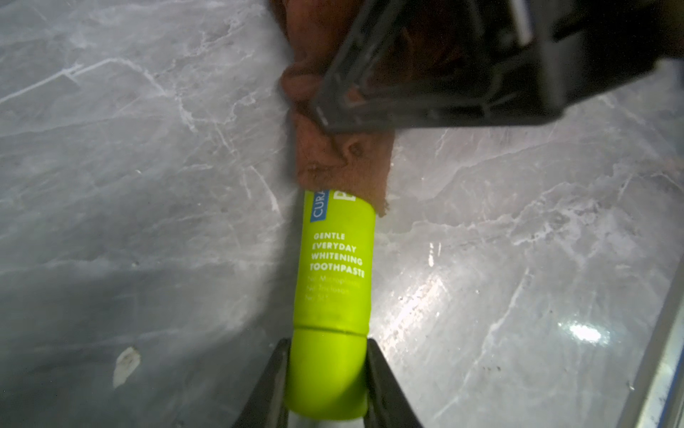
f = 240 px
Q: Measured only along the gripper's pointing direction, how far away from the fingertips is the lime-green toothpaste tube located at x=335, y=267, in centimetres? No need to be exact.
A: 1 centimeter
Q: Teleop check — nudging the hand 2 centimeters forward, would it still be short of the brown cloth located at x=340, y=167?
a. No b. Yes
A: b
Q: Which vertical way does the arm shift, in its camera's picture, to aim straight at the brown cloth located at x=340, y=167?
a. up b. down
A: a
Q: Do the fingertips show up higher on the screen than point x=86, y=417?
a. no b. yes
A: b
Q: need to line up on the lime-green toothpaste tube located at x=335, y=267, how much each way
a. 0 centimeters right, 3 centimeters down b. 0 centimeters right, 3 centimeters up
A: b
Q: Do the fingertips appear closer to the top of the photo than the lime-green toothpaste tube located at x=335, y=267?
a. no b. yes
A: a
